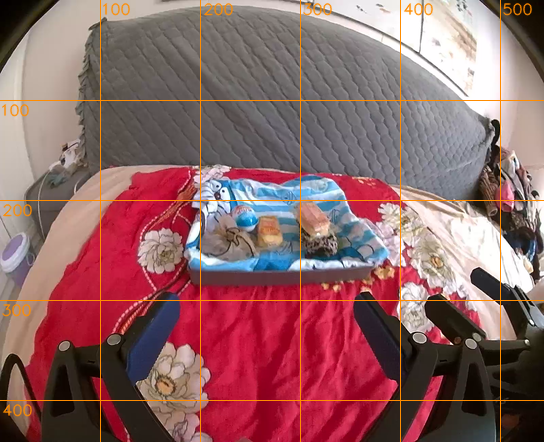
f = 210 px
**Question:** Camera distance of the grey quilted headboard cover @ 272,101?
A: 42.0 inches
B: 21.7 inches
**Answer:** B: 21.7 inches

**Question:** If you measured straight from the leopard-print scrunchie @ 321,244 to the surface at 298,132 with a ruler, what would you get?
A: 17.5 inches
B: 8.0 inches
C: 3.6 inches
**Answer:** A: 17.5 inches

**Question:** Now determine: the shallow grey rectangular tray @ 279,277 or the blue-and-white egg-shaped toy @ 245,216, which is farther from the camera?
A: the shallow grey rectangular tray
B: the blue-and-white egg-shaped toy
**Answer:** B: the blue-and-white egg-shaped toy

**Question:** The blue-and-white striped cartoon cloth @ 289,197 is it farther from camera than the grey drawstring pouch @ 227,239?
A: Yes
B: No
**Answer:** A: Yes

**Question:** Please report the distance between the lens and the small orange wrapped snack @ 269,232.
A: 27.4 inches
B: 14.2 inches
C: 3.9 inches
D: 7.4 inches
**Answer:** B: 14.2 inches

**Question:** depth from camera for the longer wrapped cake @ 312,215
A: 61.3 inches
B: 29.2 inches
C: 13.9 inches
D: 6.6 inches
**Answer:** C: 13.9 inches

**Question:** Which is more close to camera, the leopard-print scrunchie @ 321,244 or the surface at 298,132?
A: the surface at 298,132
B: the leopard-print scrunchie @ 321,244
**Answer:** B: the leopard-print scrunchie @ 321,244

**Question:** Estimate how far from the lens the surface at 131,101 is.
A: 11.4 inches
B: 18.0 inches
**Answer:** B: 18.0 inches

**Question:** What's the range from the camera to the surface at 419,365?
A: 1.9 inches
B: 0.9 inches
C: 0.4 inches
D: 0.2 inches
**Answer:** A: 1.9 inches

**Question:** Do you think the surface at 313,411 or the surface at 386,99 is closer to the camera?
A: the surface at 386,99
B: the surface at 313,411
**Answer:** B: the surface at 313,411

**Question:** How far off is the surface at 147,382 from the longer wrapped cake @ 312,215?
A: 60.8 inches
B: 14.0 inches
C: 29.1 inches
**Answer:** B: 14.0 inches

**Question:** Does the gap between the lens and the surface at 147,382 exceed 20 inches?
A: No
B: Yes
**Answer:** A: No

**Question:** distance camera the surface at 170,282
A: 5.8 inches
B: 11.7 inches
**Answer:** B: 11.7 inches

